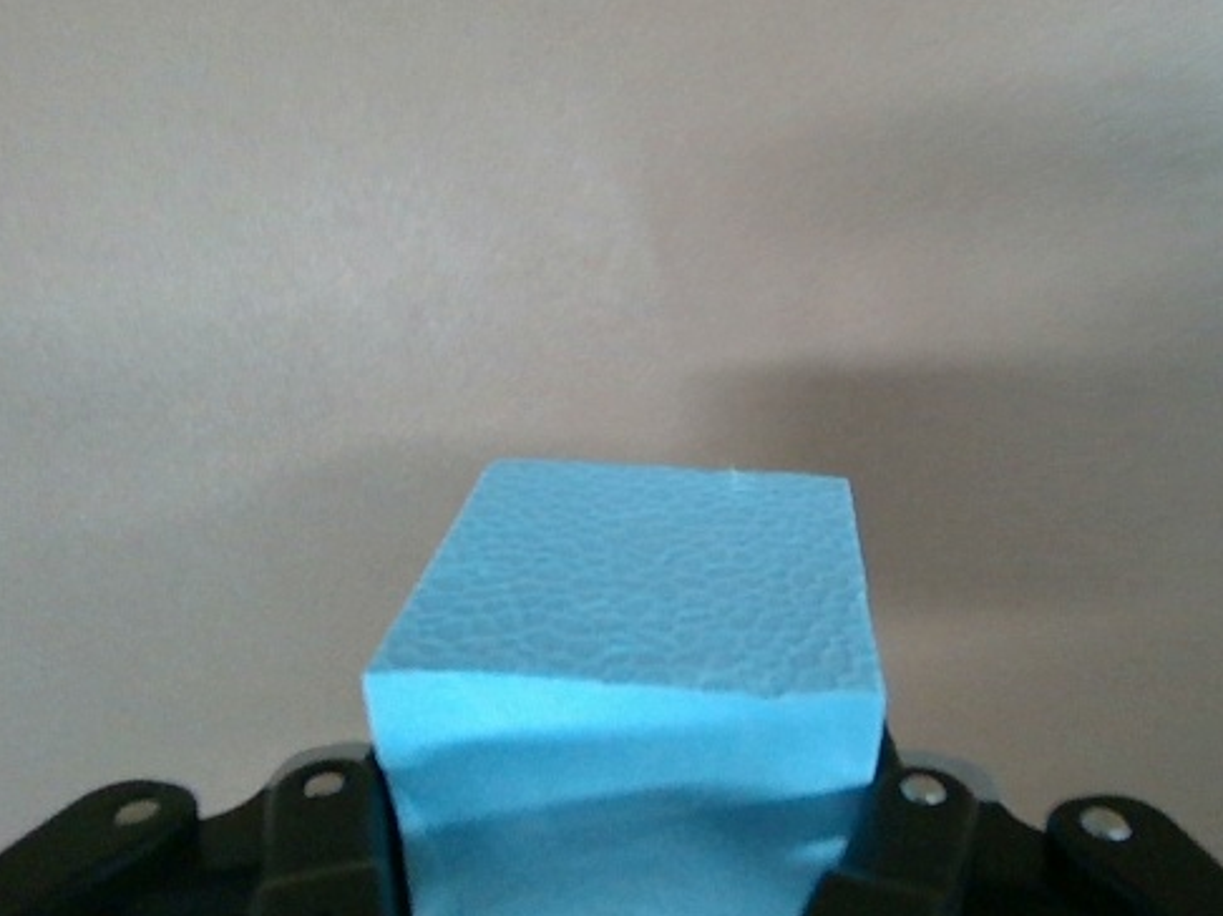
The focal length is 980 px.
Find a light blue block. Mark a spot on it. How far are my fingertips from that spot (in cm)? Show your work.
Where the fingertips would meet: at (651, 737), depth ≈ 16.4 cm
Light blue block: at (622, 685), depth ≈ 10.7 cm
Ahead = object depth − fingertip depth = 10.7 − 16.4 = -5.7 cm
Right of the fingertips ≈ 0.1 cm
Down from the fingertips ≈ -2.7 cm
Straight-line distance = √(ahead² + right² + down²) = √((-5.7)² + 0.1² + (-2.7)²) = 6.3 cm
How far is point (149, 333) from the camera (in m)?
0.256
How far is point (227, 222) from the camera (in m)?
0.250
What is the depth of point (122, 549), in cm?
26.5
